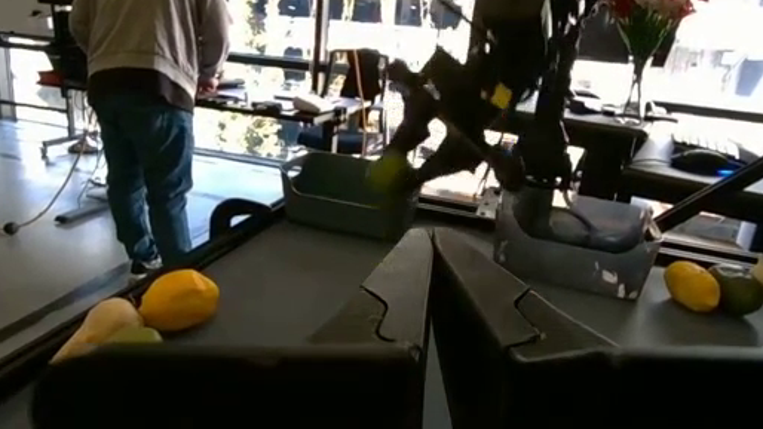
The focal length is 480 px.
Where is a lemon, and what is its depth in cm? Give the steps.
Pixel: (691, 282)
Opposite edges: (681, 304), (703, 269)
Size in the image = √((703 - 681)² + (304 - 269)²) = 41 px
Actual size ≈ 4.9 cm
Depth = focal length × actual size / size in the image = 480 × 4.9 / 41 = 57.4 cm
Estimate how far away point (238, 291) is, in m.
0.507
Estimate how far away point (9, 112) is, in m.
3.774
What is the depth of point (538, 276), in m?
0.582
